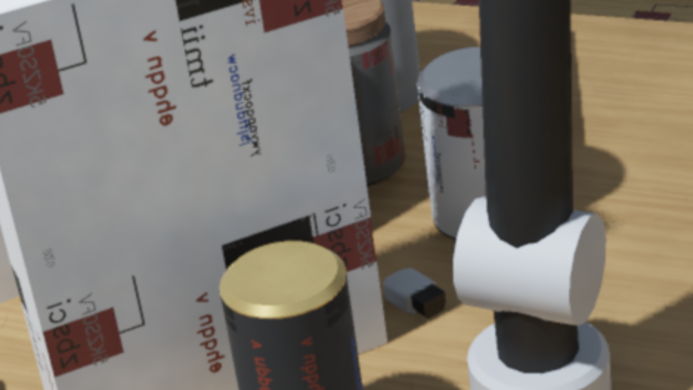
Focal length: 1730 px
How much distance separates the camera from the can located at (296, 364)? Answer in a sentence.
The can located at (296, 364) lies at roughly 881 mm from the camera.
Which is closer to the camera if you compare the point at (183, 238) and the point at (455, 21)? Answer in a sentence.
The point at (183, 238) and the point at (455, 21) differ in depth, and the closer of them is the point at (183, 238).
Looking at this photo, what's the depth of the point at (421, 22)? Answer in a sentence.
Seen from the camera, the point at (421, 22) lies at a depth of 1394 mm.
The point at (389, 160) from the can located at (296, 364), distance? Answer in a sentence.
The estimated distance from the can located at (296, 364) to the point at (389, 160) is 323 mm.
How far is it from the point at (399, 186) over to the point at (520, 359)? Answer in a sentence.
The Euclidean distance from the point at (399, 186) to the point at (520, 359) measures 274 mm.
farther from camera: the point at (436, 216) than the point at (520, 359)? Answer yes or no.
yes
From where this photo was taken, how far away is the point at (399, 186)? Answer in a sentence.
The z-distance from the camera to the point at (399, 186) is 1183 mm.
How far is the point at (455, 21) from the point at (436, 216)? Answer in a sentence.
The estimated distance from the point at (436, 216) to the point at (455, 21) is 313 mm.
